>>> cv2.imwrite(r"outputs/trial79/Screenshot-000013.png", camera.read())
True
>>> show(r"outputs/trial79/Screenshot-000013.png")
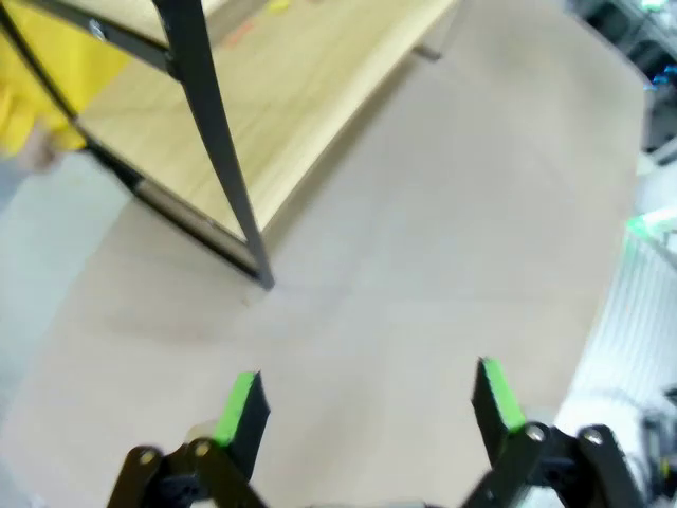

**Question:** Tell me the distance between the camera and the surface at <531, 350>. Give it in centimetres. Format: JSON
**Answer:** {"estimate_cm": 43}

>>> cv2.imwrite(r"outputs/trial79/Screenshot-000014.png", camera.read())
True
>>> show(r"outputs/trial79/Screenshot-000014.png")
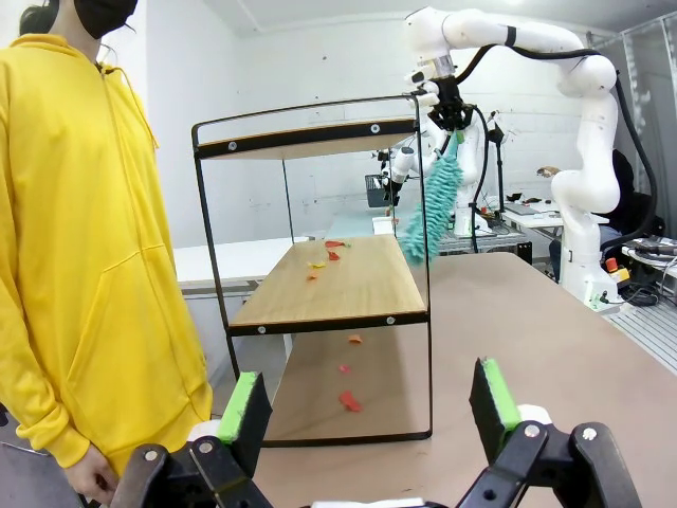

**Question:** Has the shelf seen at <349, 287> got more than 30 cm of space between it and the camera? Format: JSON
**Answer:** {"estimate": true}

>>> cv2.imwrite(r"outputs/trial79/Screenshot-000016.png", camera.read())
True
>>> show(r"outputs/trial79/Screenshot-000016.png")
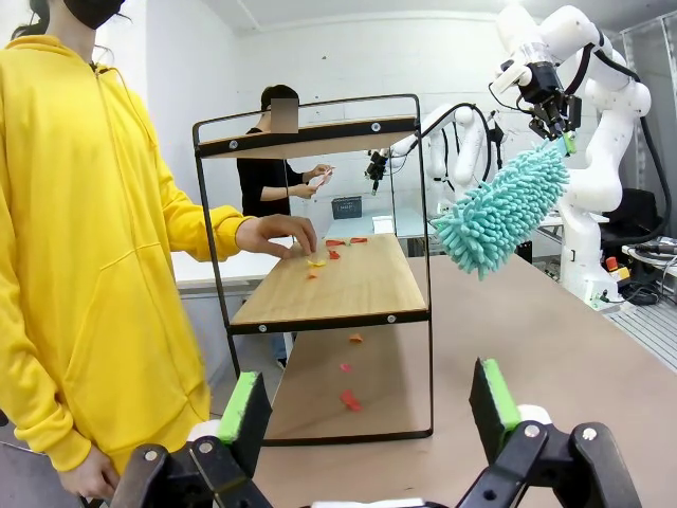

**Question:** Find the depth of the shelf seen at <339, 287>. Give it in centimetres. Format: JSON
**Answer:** {"estimate_cm": 45}

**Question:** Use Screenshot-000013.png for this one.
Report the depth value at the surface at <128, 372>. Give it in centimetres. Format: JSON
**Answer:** {"estimate_cm": 37}

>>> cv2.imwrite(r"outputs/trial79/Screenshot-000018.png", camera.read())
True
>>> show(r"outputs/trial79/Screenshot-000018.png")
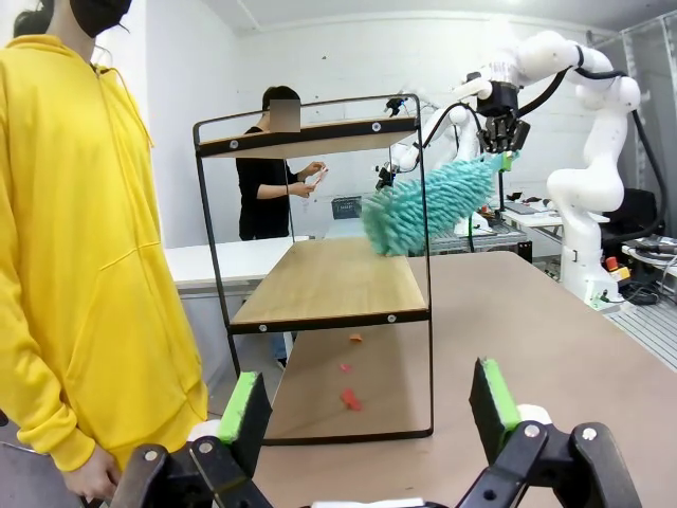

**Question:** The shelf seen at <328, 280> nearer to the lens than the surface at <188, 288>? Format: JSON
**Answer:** {"estimate": true}

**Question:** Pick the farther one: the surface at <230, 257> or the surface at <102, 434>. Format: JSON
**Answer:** {"estimate": "surface at <230, 257>"}

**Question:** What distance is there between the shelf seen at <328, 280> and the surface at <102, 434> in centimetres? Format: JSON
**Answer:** {"estimate_cm": 39}

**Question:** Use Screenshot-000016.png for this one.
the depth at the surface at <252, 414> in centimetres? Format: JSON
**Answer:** {"estimate_cm": 13}

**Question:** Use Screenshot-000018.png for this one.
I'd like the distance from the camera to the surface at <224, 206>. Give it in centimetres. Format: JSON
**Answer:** {"estimate_cm": 290}

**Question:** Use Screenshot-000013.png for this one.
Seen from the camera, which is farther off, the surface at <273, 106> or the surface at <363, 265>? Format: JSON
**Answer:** {"estimate": "surface at <363, 265>"}

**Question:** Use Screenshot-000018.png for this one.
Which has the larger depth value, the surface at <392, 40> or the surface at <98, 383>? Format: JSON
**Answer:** {"estimate": "surface at <392, 40>"}

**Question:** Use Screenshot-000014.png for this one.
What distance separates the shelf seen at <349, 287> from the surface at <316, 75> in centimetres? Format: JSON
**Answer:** {"estimate_cm": 350}

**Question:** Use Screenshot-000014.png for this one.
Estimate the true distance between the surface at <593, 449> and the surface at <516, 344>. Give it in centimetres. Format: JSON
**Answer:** {"estimate_cm": 55}

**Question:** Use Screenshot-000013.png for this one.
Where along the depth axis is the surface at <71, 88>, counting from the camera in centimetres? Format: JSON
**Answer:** {"estimate_cm": 41}

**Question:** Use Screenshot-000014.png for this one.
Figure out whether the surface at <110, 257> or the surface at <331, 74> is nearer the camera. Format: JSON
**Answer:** {"estimate": "surface at <110, 257>"}

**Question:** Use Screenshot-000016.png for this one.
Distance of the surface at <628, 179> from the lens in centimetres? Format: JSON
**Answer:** {"estimate_cm": 289}

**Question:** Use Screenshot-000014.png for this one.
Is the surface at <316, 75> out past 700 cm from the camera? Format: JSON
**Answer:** {"estimate": false}

